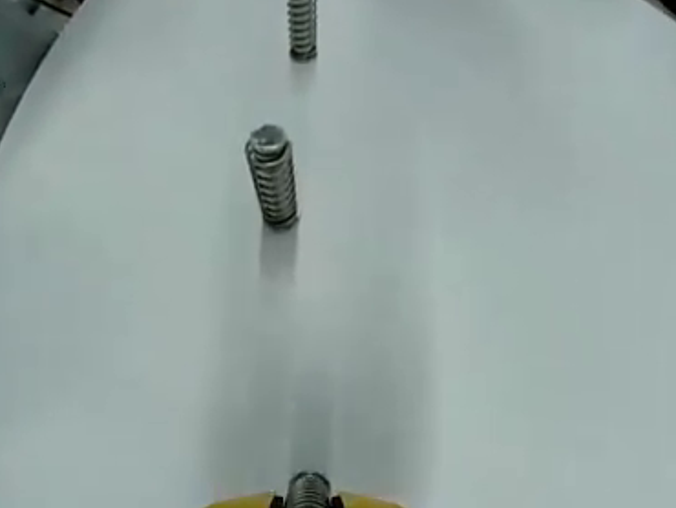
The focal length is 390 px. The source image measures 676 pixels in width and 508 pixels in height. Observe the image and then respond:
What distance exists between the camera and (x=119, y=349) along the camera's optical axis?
0.485 feet

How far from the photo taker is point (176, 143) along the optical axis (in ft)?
0.62

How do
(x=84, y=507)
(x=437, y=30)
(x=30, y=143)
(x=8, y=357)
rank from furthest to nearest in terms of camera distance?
(x=437, y=30), (x=30, y=143), (x=8, y=357), (x=84, y=507)

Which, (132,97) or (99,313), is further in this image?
(132,97)

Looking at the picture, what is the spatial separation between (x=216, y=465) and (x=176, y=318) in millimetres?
65

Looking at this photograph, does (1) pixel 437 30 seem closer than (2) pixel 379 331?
No

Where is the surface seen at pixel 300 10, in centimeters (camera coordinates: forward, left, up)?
(17.8, 1.6, 13.3)

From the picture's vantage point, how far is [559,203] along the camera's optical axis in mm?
191

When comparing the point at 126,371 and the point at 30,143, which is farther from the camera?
the point at 30,143

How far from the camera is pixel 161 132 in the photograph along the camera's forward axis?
19.3 cm

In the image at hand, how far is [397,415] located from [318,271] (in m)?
0.07

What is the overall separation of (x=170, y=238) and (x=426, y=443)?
0.14 metres

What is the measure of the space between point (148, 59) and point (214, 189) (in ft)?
0.43

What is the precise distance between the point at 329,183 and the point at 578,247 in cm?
13.6

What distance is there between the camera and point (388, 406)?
0.15 m

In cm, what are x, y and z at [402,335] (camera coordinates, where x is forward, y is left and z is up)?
(15.8, -2.7, -3.3)

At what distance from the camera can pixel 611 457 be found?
14.1 cm

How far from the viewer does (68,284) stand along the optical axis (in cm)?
15.8

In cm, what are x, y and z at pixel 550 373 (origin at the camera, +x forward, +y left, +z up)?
(15.6, -10.1, -5.0)

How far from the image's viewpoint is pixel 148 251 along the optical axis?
166 millimetres

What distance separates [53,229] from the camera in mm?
169

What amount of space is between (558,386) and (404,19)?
253mm

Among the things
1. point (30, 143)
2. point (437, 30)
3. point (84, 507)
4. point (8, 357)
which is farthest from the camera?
point (437, 30)
